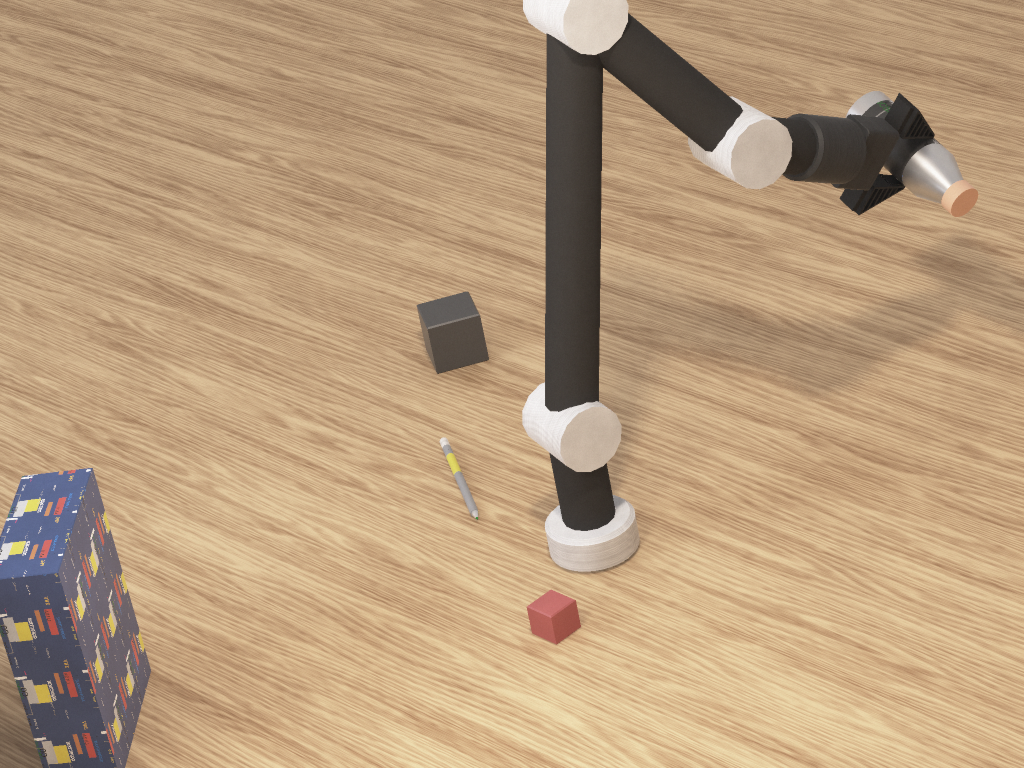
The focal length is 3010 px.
The depth of the bottle located at 922,163 is 261 cm.
In camera coordinates, the point at 694,128 has a depth of 245 cm.
distance from the bottle located at 922,163 to the pen located at 459,477 is roughly 51 cm
The distance between the lens and the pen located at 459,477 is 276 cm.
Of the block located at 452,332 and the point at 54,741, the camera is farther from the block located at 452,332.
